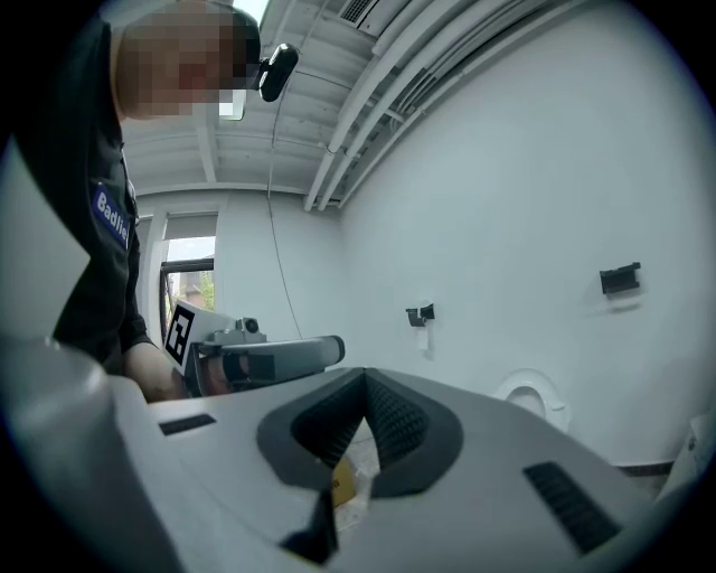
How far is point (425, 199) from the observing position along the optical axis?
1.09m

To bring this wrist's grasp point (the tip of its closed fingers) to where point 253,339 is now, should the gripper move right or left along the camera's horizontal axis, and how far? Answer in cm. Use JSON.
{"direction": "left", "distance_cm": 10.6}

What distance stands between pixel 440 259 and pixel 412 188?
0.60 metres

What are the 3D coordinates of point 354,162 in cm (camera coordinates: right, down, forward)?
(-9.1, -154.1, 184.7)

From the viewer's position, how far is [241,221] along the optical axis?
1.66 m

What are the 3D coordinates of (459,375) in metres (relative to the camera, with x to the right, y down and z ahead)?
(0.650, 0.599, 0.950)

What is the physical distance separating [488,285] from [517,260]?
0.675 ft

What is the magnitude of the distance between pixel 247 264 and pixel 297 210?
0.93 metres

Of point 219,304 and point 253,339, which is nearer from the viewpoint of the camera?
point 253,339

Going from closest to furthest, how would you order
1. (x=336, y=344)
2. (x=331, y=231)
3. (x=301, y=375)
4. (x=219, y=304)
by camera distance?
(x=301, y=375)
(x=336, y=344)
(x=219, y=304)
(x=331, y=231)

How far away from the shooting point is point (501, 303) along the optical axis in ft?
2.41

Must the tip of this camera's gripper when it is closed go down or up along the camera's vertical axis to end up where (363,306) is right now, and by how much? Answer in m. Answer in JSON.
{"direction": "down", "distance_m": 0.182}

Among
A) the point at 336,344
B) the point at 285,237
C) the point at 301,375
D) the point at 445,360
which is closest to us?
the point at 301,375

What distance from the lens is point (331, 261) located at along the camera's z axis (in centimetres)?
208.0

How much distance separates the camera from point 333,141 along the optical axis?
45.57 inches

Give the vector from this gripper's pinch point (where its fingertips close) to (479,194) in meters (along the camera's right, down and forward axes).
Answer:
(0.675, -0.570, 0.665)

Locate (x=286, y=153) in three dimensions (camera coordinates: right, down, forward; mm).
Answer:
(-837, -1483, 1526)

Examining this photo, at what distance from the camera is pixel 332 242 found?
84.34 inches

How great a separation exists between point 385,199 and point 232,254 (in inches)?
66.53

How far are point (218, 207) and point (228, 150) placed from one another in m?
0.68

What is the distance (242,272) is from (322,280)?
906 mm

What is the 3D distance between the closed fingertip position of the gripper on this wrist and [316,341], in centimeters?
3.8

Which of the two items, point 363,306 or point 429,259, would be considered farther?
point 363,306

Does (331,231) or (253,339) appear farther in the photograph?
(331,231)

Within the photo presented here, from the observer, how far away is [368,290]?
69.89 inches

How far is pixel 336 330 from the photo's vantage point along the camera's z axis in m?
1.92

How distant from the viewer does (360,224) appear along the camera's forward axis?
182.1cm
